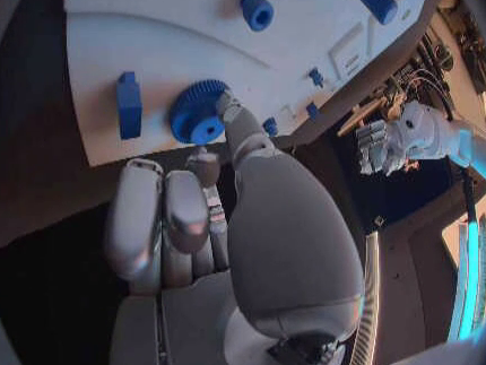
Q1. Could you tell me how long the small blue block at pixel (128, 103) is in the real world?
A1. ~3.2 centimetres

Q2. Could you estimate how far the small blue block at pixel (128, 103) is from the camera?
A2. ~6.0 centimetres

